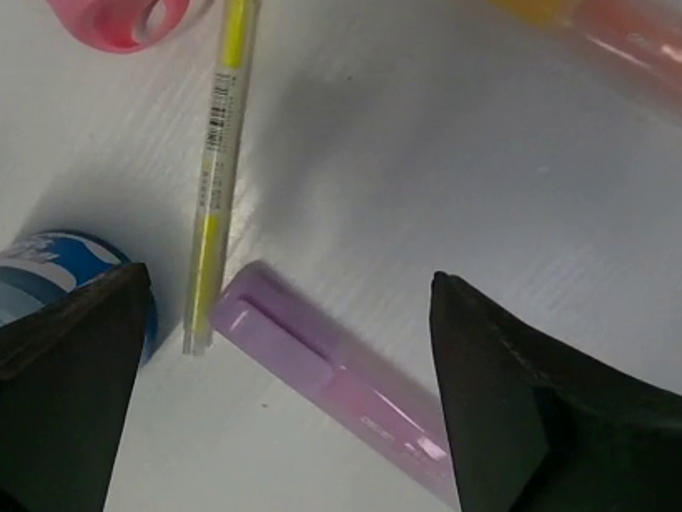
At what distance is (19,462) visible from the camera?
88 mm

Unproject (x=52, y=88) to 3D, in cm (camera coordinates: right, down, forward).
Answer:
(-9.7, -5.6, 21.1)

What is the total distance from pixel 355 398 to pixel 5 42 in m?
0.171

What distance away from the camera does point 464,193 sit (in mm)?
212

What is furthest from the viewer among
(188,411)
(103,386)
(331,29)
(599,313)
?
(188,411)

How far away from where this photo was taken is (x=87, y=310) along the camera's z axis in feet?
0.370

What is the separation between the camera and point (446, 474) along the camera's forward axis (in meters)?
0.244

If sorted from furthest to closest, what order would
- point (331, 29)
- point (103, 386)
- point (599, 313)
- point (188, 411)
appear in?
point (188, 411) > point (599, 313) > point (331, 29) > point (103, 386)

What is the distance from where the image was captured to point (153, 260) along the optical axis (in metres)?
0.227

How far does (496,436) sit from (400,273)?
127mm

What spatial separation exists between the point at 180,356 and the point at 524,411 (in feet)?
0.576

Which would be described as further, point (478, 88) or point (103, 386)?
point (478, 88)

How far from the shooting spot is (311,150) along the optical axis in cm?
21.1

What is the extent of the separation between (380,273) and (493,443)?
12.7 centimetres

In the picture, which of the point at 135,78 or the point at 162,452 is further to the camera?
the point at 162,452

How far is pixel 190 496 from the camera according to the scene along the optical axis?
25.6cm

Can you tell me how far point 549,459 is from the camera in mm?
75

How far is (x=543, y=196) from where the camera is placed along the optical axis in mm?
211

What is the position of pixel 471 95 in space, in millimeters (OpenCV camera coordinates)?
(41, -50, 203)

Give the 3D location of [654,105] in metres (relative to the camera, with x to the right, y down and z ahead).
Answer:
(0.095, -0.046, 0.199)

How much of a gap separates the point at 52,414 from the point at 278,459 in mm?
160

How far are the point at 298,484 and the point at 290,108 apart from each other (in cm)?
14.0
